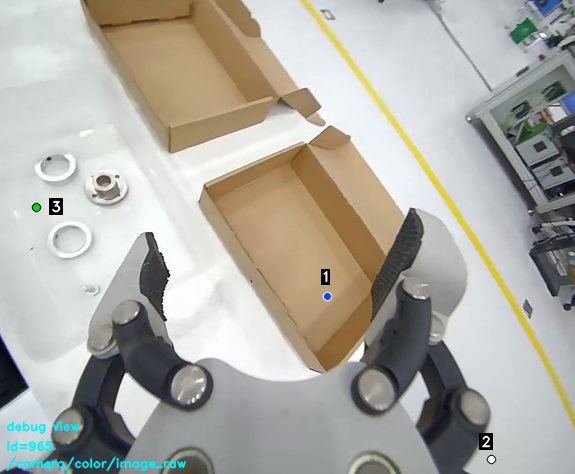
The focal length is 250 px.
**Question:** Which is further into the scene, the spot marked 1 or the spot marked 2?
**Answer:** spot marked 2

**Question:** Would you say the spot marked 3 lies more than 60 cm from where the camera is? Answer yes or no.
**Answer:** No.

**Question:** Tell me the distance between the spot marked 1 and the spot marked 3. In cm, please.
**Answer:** 45.6

